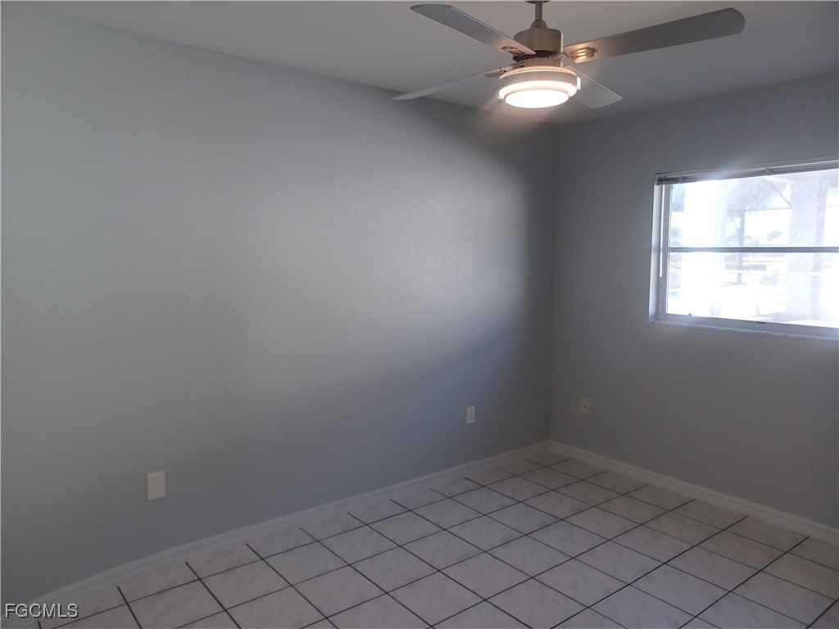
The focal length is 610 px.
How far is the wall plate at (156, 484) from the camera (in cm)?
279.2
